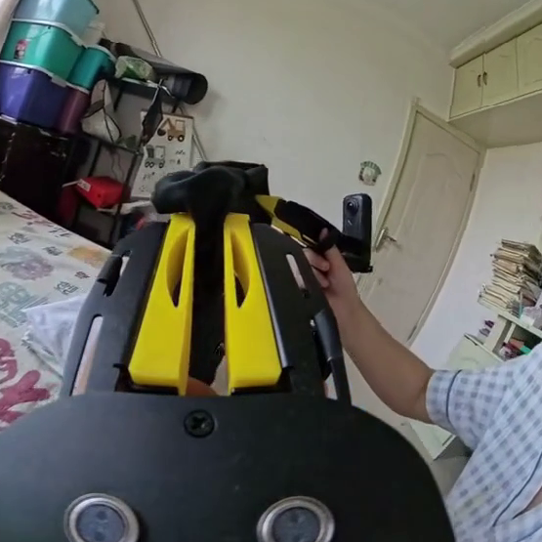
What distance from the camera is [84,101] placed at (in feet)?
4.329

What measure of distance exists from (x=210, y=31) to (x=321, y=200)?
5.669ft

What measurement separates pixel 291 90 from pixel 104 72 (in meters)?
1.482

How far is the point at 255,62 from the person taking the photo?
1.795 m

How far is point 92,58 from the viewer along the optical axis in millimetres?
1192

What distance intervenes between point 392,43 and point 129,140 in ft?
8.102

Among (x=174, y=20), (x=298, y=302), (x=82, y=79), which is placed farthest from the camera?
(x=174, y=20)

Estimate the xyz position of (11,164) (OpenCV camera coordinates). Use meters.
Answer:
(-1.452, -0.534, 0.988)

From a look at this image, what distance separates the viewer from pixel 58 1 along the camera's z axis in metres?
0.705

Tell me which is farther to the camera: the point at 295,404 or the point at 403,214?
the point at 403,214

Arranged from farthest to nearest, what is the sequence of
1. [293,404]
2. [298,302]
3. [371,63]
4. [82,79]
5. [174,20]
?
1. [371,63]
2. [174,20]
3. [82,79]
4. [298,302]
5. [293,404]

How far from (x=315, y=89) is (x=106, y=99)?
5.424 feet

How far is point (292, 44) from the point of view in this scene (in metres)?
1.773

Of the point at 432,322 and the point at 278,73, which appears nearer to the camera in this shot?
the point at 278,73

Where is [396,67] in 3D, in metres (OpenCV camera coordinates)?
(1.242, -1.691, 1.921)

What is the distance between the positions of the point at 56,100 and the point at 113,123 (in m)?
0.441

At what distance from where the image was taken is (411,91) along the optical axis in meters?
2.004

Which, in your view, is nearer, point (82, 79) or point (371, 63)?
point (82, 79)

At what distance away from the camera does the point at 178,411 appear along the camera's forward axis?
53 millimetres

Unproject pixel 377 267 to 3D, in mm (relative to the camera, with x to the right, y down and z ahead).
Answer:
(981, -6, 2495)

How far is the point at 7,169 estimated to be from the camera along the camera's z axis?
3.188 feet

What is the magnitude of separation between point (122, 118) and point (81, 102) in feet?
1.281

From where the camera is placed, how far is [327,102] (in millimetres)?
1977
